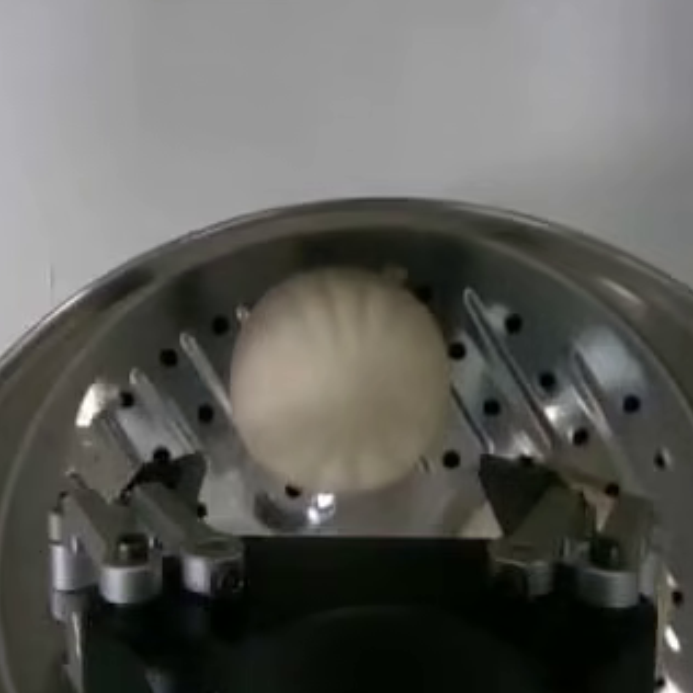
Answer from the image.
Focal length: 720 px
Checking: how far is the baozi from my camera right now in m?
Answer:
0.220 meters.
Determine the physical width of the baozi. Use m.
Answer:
0.073 meters.
